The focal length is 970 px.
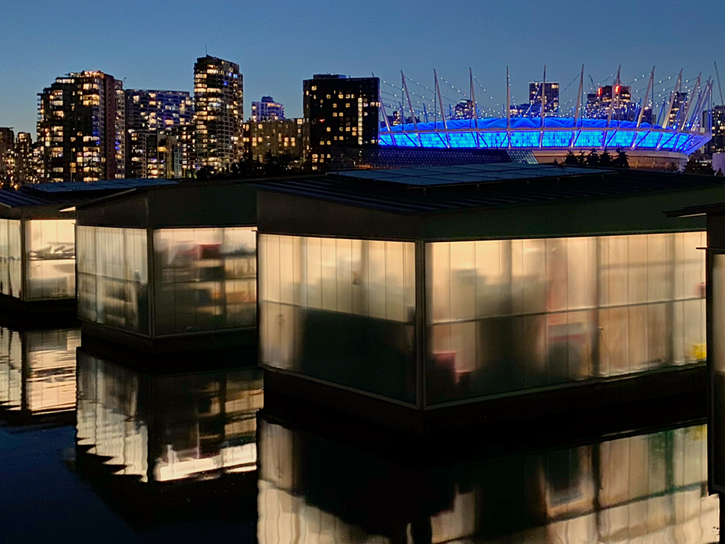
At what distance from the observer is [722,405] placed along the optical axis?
39.8ft

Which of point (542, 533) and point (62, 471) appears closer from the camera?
point (542, 533)

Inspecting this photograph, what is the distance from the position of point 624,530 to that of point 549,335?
258 inches

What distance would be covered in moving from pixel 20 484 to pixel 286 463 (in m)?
4.15

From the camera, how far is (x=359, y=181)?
22734 millimetres

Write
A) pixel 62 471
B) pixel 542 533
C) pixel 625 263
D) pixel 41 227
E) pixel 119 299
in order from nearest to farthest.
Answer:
pixel 542 533
pixel 62 471
pixel 625 263
pixel 119 299
pixel 41 227

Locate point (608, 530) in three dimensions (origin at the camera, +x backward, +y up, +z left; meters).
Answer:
(-12.97, -3.52, -3.34)

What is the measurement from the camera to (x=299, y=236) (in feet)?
69.7

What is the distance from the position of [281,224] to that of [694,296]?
9.37 metres

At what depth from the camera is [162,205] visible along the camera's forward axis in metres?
27.9

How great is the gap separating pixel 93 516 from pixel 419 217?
7.40 m

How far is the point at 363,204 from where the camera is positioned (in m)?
19.2

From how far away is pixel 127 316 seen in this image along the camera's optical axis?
29219mm

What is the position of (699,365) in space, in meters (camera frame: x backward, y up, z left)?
(-21.23, -2.10, -7.57)

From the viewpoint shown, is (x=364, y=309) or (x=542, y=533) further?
(x=364, y=309)

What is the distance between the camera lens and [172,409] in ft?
69.4

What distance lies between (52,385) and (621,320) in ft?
45.0

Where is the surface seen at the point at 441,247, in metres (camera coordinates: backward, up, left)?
(-17.97, 0.46, -1.46)

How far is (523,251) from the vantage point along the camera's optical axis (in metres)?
18.9

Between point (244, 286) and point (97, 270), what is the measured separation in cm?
525

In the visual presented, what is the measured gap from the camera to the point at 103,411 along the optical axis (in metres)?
21.2

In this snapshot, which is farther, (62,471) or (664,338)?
(664,338)

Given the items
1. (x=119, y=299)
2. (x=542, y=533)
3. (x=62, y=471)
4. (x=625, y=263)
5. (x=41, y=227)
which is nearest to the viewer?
(x=542, y=533)
